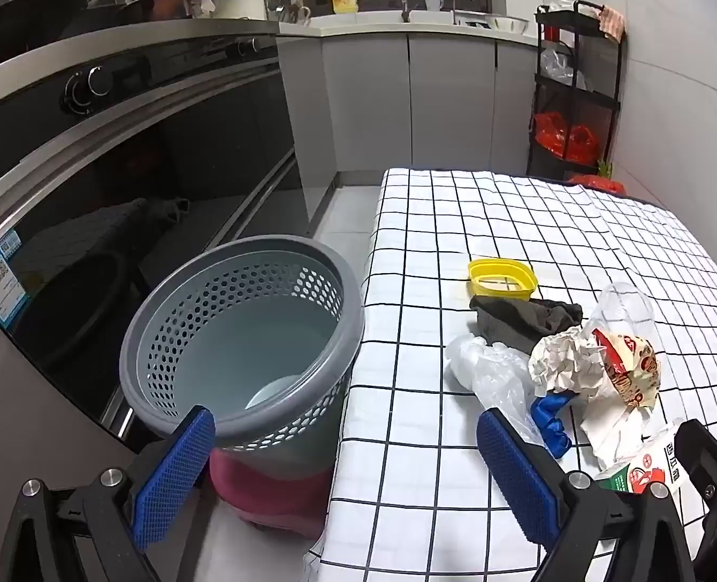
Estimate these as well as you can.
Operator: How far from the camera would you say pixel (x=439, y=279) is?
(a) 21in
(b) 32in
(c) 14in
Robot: (c)
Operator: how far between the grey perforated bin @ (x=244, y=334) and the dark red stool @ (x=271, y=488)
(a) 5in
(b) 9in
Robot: (b)
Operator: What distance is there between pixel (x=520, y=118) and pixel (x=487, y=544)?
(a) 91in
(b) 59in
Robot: (b)
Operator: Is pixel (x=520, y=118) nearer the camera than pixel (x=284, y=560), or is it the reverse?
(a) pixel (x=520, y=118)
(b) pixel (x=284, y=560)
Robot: (b)
